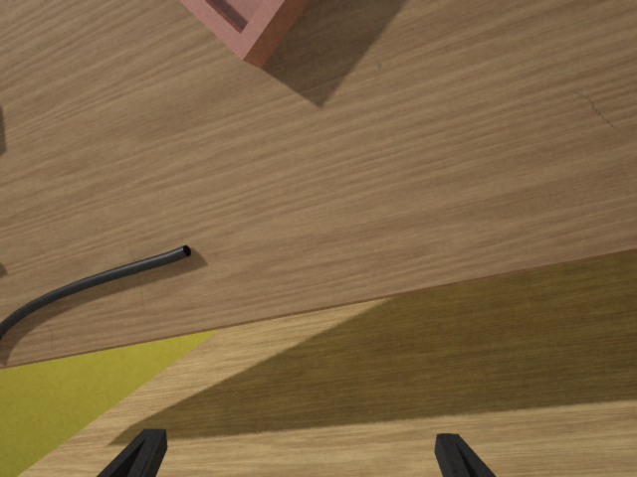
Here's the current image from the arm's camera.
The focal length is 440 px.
Input: The spot at pixel (63, 79), relative to the gripper: left side or right side?
Output: Left.
Input: From the wrist camera, does the spot at pixel (625, 308) show up left or right of the gripper?
Output: Right.
Input: Give the lateral move that would center the gripper on the spot at pixel (315, 170).
Output: Right by 0.4 centimeters.
Input: In the approach direction, what's the distance between the fingertips and the spot at pixel (315, 170)?
Output: Approximately 10.9 centimeters.
